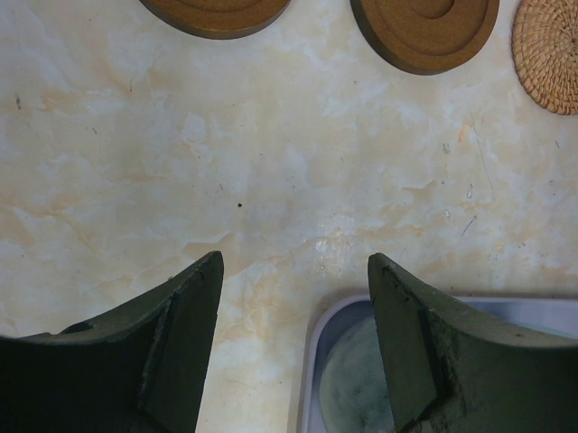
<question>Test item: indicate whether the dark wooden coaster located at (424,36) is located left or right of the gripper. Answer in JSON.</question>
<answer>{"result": "right"}</answer>
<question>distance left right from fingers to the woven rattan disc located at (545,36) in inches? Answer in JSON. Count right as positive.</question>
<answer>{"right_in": 7.3}</answer>
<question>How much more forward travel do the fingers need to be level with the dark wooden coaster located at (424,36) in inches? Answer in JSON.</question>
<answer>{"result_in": 6.3}</answer>
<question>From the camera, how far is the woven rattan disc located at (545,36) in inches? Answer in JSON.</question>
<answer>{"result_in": 10.3}</answer>
